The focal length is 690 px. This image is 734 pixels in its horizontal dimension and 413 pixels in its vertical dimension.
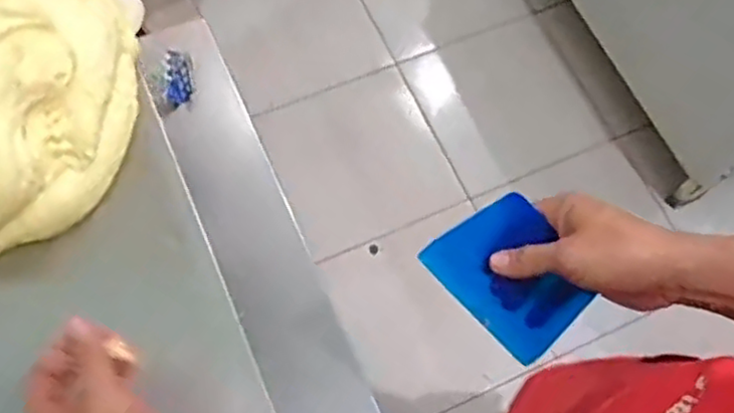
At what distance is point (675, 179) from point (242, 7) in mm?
1135

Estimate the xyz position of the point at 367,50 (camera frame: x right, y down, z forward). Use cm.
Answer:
(0.1, -40.3, 178.3)

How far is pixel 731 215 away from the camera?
60.67 inches

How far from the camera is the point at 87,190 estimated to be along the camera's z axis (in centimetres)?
64.7

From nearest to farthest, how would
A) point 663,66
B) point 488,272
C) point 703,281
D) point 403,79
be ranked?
point 703,281, point 488,272, point 663,66, point 403,79

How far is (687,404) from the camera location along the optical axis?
0.36m

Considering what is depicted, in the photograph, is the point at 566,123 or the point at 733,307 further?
the point at 566,123

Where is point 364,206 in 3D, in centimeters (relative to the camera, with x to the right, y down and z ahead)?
(-0.5, 0.0, 153.4)

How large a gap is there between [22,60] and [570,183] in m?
1.32

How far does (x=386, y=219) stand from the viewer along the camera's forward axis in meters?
1.54

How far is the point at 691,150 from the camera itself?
59.38 inches

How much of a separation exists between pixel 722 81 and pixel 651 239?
1.06m

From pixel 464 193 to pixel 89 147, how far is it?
3.497 feet

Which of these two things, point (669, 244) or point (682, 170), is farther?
point (682, 170)

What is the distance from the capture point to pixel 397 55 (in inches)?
70.19

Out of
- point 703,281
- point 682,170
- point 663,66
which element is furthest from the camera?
point 682,170

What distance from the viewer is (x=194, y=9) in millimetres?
1770

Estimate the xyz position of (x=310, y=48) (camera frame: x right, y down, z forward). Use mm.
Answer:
(-146, -406, 1776)

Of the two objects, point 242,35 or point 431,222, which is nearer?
point 431,222

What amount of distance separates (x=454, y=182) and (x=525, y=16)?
508 millimetres

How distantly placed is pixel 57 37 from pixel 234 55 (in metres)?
1.10

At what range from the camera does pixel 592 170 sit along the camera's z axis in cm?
167.4

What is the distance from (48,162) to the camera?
633 mm
